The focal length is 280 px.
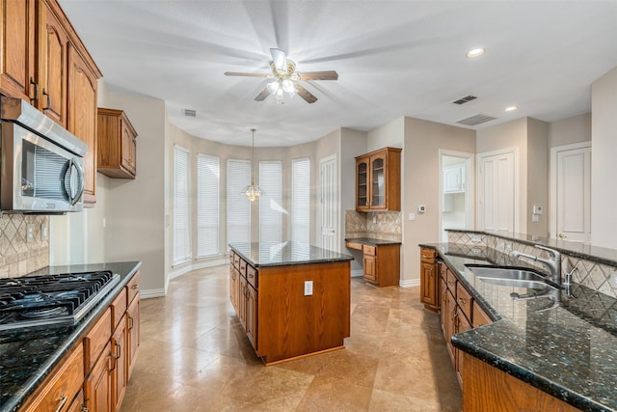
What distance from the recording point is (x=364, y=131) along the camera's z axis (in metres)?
5.97

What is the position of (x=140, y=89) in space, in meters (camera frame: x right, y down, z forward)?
(-2.29, -1.58, 3.85)

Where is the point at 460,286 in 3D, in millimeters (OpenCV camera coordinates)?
(1139, 600, 2123)

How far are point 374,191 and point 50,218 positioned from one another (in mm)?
4526

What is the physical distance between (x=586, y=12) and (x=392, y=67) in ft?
5.25

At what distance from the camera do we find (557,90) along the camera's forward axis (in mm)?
3789

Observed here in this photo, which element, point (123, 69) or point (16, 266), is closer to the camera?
point (16, 266)

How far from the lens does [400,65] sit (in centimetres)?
318

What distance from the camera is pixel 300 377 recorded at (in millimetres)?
2291

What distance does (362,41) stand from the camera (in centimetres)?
271

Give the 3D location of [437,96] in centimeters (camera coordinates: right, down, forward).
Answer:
(183, -156, 402)

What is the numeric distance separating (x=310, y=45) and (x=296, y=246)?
2265 millimetres

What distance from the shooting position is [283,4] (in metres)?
2.25

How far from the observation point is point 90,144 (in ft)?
7.27

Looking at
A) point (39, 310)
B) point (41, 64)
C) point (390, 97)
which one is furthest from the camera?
point (390, 97)

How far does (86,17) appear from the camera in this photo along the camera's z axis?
240 centimetres

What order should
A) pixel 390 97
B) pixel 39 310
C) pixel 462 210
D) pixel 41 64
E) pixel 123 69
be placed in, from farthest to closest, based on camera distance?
pixel 462 210, pixel 390 97, pixel 123 69, pixel 41 64, pixel 39 310

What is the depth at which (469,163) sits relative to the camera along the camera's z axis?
5.57 metres

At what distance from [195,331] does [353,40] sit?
3.45 meters

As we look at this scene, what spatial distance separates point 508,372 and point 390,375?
173cm

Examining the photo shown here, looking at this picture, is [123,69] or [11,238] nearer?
[11,238]

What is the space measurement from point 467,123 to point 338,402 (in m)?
5.08

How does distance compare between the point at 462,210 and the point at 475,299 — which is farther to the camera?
the point at 462,210
